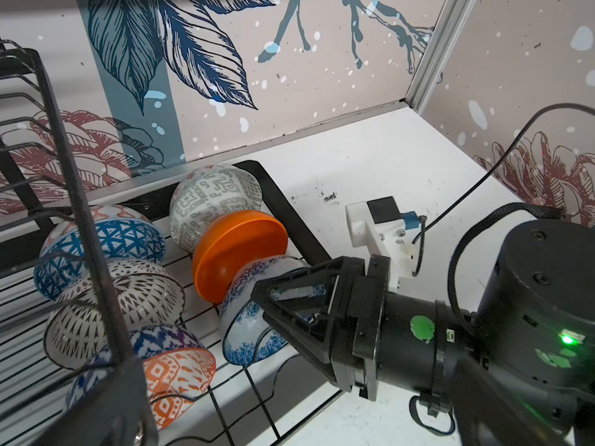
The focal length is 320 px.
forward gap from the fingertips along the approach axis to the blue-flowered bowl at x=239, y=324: 14.1cm.
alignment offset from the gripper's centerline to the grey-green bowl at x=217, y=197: 10.5cm left; 11.5cm down.
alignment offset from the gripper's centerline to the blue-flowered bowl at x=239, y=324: 5.0cm left; 14.1cm down.
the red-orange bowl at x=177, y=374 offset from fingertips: 9.5cm left; 15.1cm down; 10.3cm forward.
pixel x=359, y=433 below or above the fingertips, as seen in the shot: Below.
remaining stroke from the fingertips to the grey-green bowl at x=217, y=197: 31.9cm.
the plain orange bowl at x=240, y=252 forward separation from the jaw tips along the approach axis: 22.9cm.
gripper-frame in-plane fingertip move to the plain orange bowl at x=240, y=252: 6.1cm left; 13.3cm down.
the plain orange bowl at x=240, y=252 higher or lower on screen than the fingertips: Higher.
